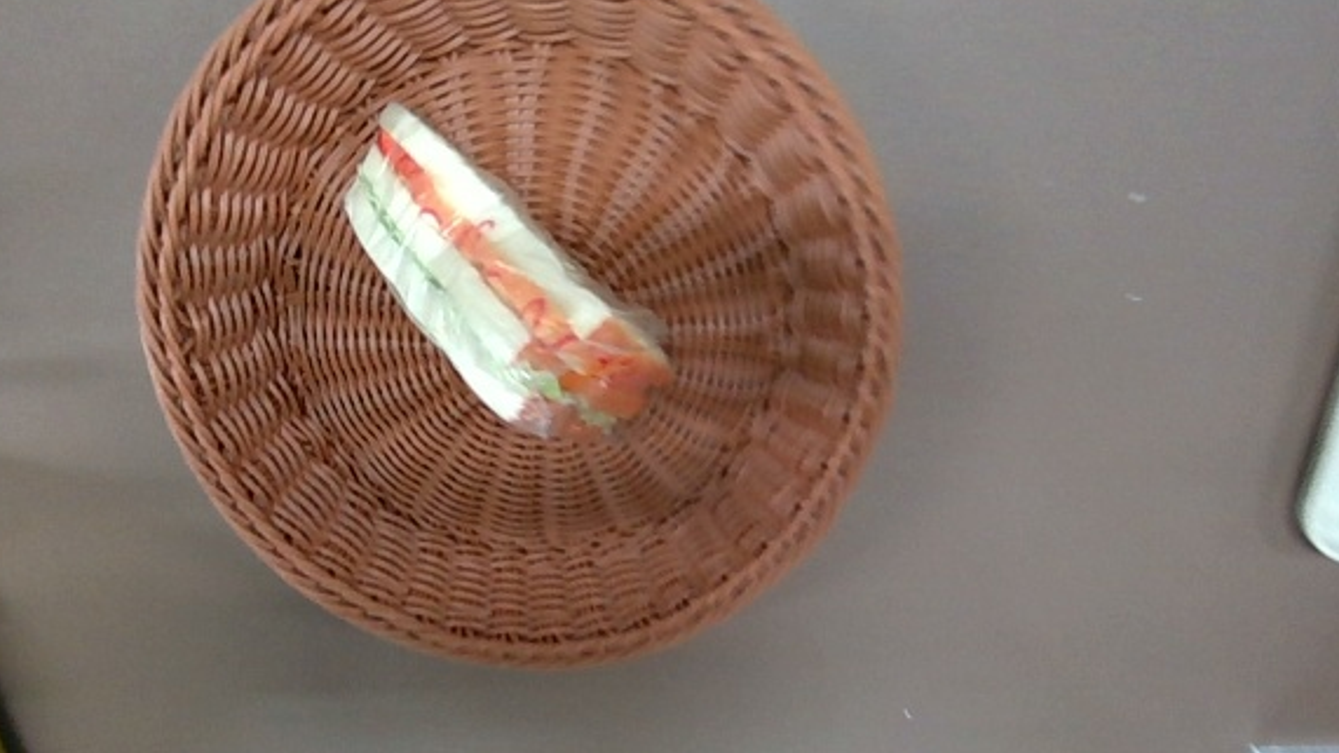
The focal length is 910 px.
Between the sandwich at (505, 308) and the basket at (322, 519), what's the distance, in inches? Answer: about 6.7 in
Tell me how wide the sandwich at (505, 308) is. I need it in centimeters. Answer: about 4.9 cm
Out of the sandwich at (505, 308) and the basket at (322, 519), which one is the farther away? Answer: the basket
